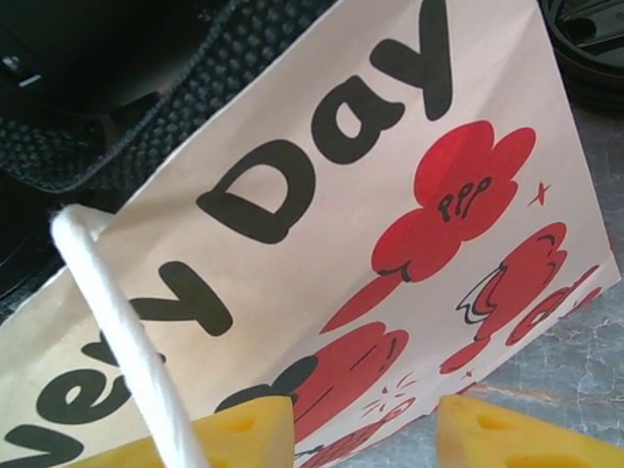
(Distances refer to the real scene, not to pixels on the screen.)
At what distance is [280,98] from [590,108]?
0.258 meters

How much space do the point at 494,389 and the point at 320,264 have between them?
0.707 feet

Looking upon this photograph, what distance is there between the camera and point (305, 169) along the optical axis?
84mm

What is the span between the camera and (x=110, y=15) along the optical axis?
0.205ft

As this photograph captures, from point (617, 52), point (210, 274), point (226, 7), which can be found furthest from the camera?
point (617, 52)

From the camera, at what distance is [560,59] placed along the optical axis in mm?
238

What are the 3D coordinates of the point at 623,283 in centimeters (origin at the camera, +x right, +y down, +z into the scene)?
(16.1, 2.6, 26.0)

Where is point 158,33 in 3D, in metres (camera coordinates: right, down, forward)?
(-0.019, -0.025, 0.066)

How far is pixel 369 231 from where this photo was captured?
105 mm

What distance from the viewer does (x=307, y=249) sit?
99 millimetres

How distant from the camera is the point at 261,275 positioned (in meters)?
0.100

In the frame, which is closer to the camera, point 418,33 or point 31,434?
point 418,33

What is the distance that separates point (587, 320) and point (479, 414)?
0.722ft

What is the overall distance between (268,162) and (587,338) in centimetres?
24.4

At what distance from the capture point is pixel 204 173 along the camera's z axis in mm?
76

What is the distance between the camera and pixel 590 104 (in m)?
0.264

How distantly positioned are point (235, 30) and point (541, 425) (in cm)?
6.9

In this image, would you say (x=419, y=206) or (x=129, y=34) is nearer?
(x=129, y=34)

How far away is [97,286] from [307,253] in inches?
1.60

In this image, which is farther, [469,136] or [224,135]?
[469,136]

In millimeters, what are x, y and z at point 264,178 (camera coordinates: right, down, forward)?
(-7, -8, 82)

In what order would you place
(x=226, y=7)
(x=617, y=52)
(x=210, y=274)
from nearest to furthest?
(x=226, y=7) < (x=210, y=274) < (x=617, y=52)

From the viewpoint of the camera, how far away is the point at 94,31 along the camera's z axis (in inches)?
2.51
